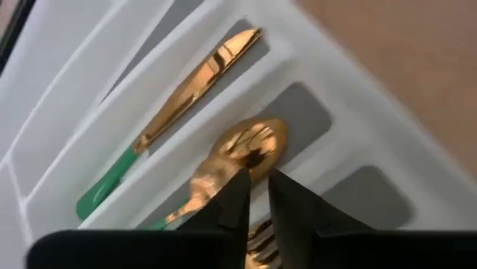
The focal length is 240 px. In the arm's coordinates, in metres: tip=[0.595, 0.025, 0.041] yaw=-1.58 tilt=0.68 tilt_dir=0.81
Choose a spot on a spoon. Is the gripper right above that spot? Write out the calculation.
Spoon: pixel (250, 142)
Spot straight below the gripper: (286, 175)
Offset right in the picture ≈ -0.015 m
Offset up in the picture ≈ 0.018 m
Picture right, in the arm's axes = (cos(yaw), sin(yaw)) = (cos(-1.58), sin(-1.58)) = (-0.009, -1.000)
Picture up, in the arm's axes = (-sin(yaw), cos(yaw)) = (1.000, -0.009)
Move = offset right × picture right + offset up × picture up = -0.015 × (-0.009, -1.000) + 0.018 × (1.000, -0.009) = (0.018, 0.015) m
New position = tip + move = (0.595, 0.025) + (0.018, 0.015) = (0.613, 0.040) m
Length of the move = √(0.018² + 0.015²) = 0.023 m
Lined up (within 0.02 m)? 0.023 ≥ 0.02, so no
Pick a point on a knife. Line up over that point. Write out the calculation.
Knife: pixel (193, 82)
Spot straight below the gripper: (286, 175)
Offset right in the picture ≈ -0.062 m
Offset up in the picture ≈ 0.061 m
Picture right, in the arm's axes = (cos(yaw), sin(yaw)) = (cos(-1.58), sin(-1.58)) = (-0.009, -1.000)
Picture up, in the arm's axes = (-sin(yaw), cos(yaw)) = (1.000, -0.009)
Move = offset right × picture right + offset up × picture up = -0.062 × (-0.009, -1.000) + 0.061 × (1.000, -0.009) = (0.062, 0.061) m
New position = tip + move = (0.595, 0.025) + (0.062, 0.061) = (0.657, 0.086) m
Length of the move = √(0.062² + 0.061²) = 0.087 m
Lined up to begin with (within 0.02 m)? 0.087 ≥ 0.02, so no
